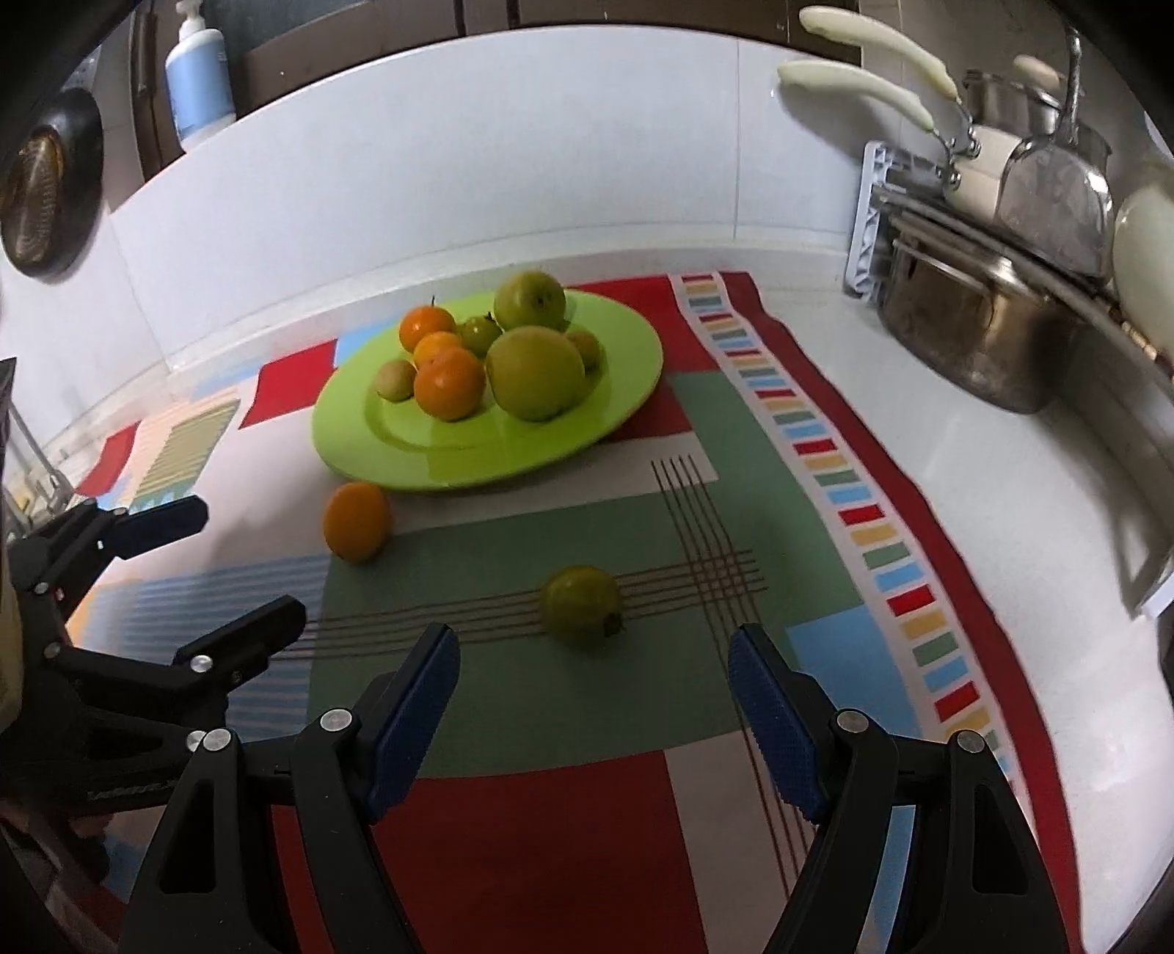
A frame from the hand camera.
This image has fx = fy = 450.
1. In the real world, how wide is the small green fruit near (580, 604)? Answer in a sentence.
Width-wise, the small green fruit near (580, 604) comes in at 2.8 cm.
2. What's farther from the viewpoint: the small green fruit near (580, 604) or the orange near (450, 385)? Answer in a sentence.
Of the small green fruit near (580, 604) and the orange near (450, 385), the one with the larger depth is the orange.
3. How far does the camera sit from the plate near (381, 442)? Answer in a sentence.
In this image, the depth of the plate near (381, 442) is roughly 22.8 cm.
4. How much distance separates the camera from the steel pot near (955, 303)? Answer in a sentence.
The depth of the steel pot near (955, 303) is 22.7 cm.
